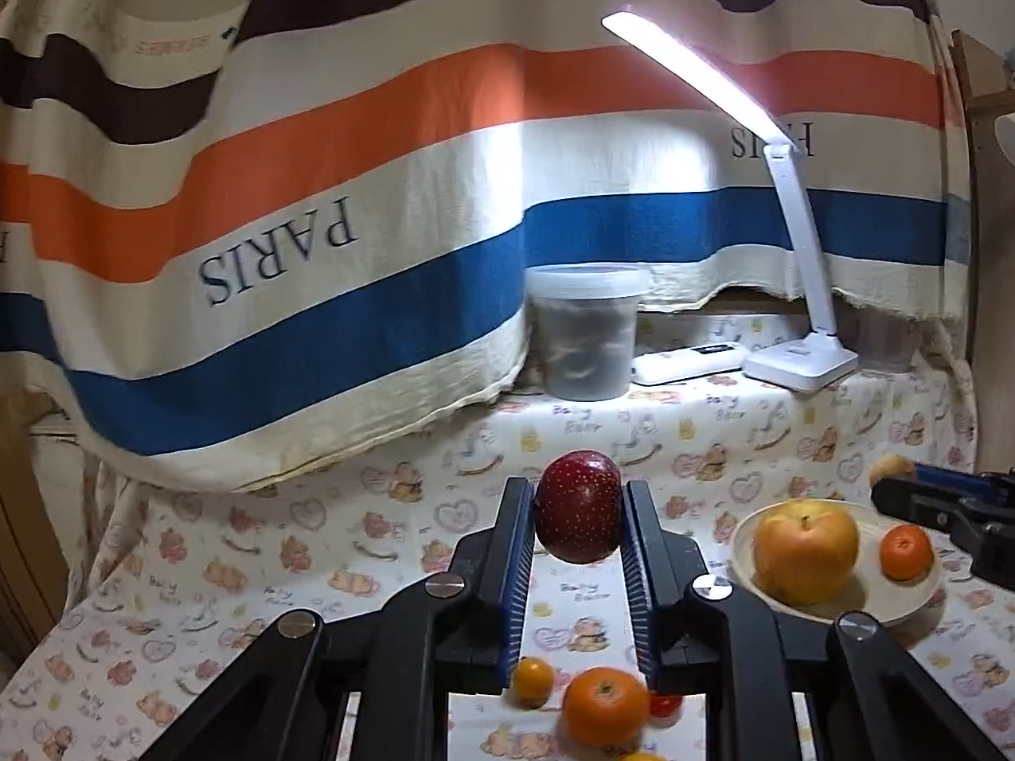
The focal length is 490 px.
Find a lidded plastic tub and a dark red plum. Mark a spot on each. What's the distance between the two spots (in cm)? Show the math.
Lidded plastic tub: at (586, 334), depth ≈ 39.1 cm
Dark red plum: at (579, 507), depth ≈ 11.0 cm
Gap across the image ≈ 5.9 cm
Depth gap = 39.1 − 11.0 = 28.1 cm
Total distance = √(gap across the image² + depth gap²) = √(5.9² + 28.1²) = 28.7 cm
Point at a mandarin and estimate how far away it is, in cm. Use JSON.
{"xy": [904, 549], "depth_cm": 32.0}
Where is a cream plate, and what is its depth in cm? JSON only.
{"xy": [916, 603], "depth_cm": 28.1}
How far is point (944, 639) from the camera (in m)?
0.245
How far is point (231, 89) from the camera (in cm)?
22.5
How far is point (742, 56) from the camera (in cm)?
42.5
